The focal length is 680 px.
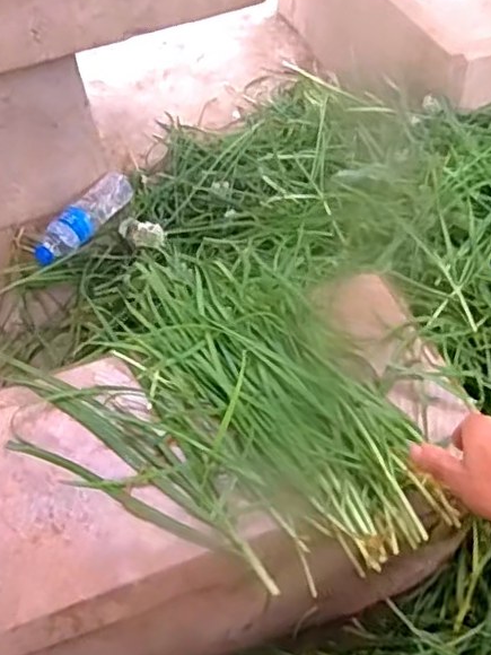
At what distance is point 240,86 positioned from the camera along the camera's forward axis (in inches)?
63.51

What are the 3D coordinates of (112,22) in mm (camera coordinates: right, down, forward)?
(-168, -385, 831)

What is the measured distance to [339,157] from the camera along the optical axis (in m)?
1.155

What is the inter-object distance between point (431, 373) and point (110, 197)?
0.783m

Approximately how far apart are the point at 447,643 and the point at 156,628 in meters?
0.362

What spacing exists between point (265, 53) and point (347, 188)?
0.852m

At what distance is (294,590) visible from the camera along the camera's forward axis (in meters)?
0.689

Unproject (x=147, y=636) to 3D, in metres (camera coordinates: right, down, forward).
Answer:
(-0.091, 0.285, 0.639)

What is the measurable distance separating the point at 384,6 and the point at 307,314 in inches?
31.40

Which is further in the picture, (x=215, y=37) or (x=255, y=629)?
(x=215, y=37)

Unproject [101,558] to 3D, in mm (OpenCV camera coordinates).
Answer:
(-122, 194, 577)

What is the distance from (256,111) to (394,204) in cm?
56.3

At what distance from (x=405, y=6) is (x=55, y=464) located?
0.995 meters

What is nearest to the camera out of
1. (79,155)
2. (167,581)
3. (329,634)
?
(167,581)

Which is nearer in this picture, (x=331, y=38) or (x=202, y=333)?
(x=202, y=333)

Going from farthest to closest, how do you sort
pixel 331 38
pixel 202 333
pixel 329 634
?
pixel 331 38 > pixel 329 634 > pixel 202 333

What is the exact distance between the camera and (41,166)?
118.9 cm

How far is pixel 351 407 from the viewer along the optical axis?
60.7cm

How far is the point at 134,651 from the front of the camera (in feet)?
2.171

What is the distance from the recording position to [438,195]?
950mm

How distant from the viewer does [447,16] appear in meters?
1.145

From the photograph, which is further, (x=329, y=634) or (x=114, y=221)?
(x=114, y=221)

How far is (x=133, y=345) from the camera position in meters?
0.696
